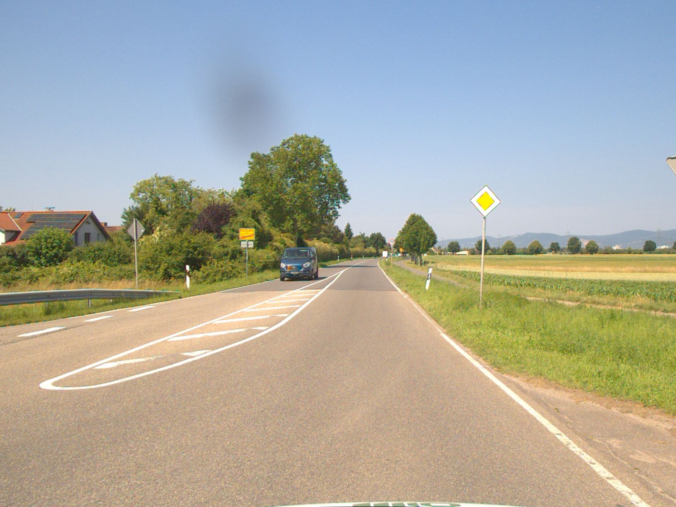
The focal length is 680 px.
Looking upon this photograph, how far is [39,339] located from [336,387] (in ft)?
27.9

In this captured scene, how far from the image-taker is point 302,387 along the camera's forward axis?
7813 mm

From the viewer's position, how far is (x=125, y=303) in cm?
2277

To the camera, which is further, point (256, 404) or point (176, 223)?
point (176, 223)

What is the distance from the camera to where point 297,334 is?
12.9 meters

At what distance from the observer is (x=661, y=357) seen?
10.4m

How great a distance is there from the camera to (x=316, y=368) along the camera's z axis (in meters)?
9.10

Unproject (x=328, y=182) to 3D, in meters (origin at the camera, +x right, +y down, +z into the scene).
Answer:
(-1.01, -7.60, 76.65)

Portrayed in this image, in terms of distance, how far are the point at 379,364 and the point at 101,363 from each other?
13.1 ft

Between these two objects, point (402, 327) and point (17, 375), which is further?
point (402, 327)

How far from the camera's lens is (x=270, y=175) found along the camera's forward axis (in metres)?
79.4

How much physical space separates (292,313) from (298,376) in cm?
901

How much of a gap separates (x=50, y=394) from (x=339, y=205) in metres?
72.0

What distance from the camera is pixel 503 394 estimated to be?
7.35 meters

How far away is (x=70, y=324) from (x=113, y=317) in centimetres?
164

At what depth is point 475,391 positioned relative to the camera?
7577mm

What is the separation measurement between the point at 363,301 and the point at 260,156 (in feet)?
194

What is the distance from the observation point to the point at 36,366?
9.92m

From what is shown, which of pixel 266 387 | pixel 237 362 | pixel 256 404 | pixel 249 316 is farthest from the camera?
pixel 249 316

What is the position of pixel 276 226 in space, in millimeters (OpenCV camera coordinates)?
(-6914, -2949, 77703)

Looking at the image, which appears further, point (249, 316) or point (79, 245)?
point (79, 245)

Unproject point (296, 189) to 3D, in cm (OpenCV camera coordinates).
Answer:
(-462, -681, 7665)

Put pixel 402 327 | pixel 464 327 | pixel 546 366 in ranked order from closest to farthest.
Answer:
pixel 546 366
pixel 464 327
pixel 402 327
